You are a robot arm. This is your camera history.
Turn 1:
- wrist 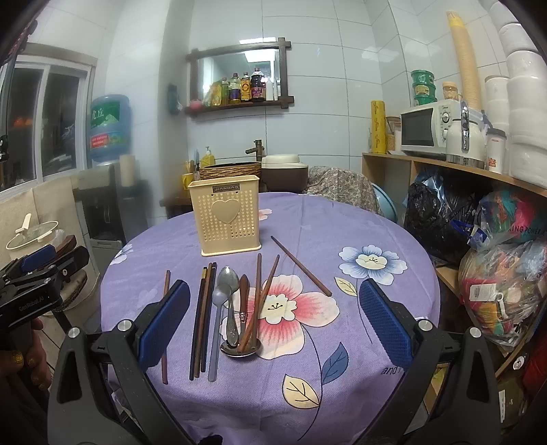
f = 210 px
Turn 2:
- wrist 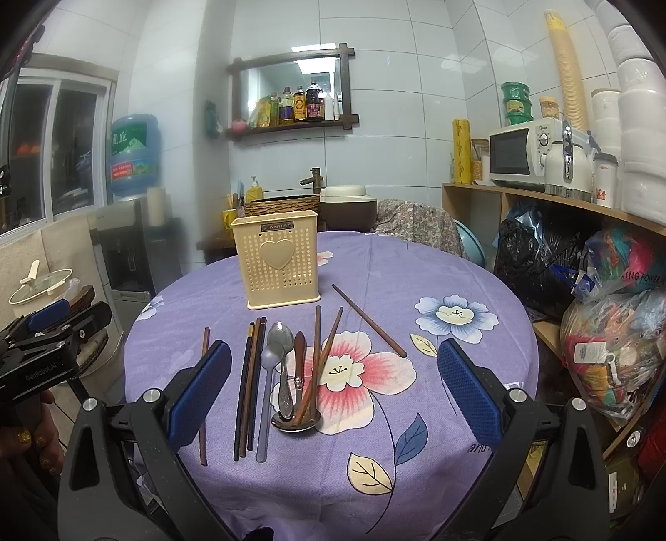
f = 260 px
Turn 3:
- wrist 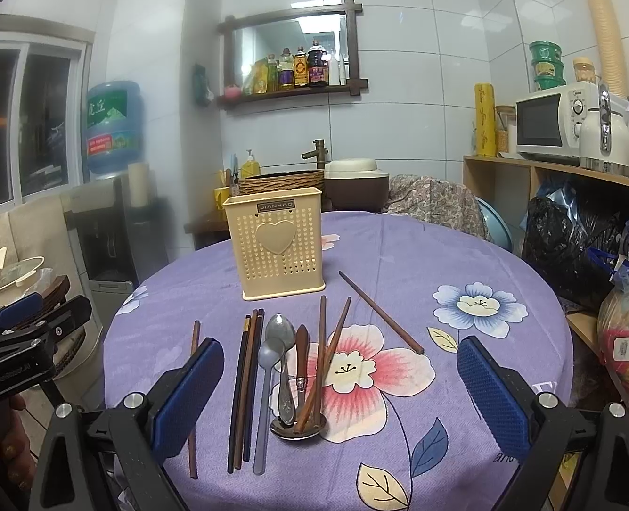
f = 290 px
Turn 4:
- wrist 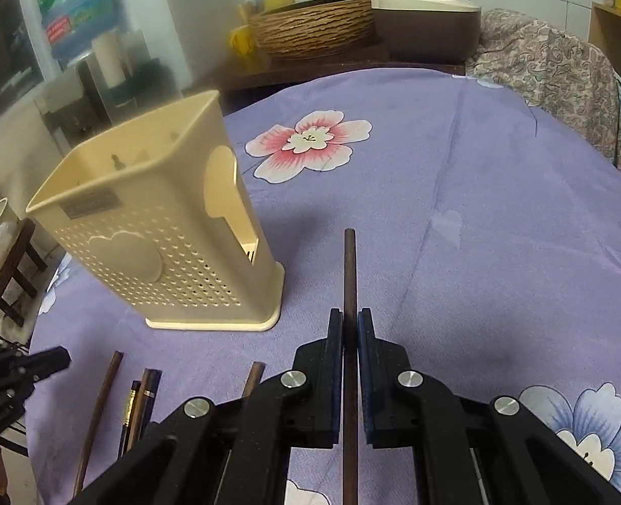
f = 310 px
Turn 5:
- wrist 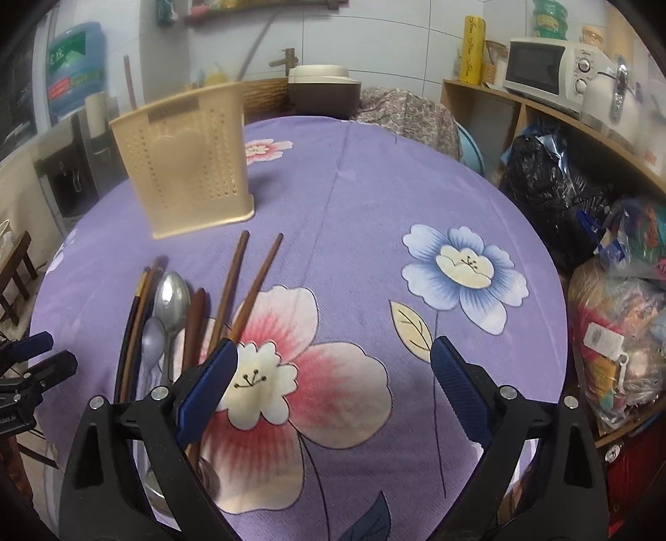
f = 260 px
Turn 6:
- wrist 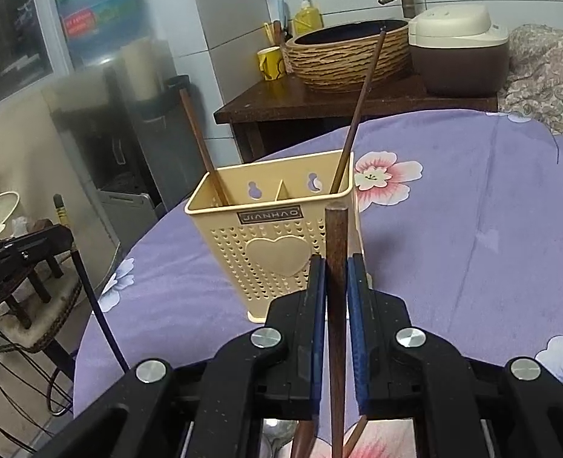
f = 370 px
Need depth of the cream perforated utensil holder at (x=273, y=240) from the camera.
12 inches
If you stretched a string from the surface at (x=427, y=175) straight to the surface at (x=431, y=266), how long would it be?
7 inches
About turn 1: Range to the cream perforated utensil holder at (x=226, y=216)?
16 inches
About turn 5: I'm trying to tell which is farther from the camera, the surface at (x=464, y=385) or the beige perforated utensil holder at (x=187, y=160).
the beige perforated utensil holder at (x=187, y=160)
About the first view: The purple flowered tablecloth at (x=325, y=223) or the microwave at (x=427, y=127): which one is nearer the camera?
the purple flowered tablecloth
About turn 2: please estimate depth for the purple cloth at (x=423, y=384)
10 inches
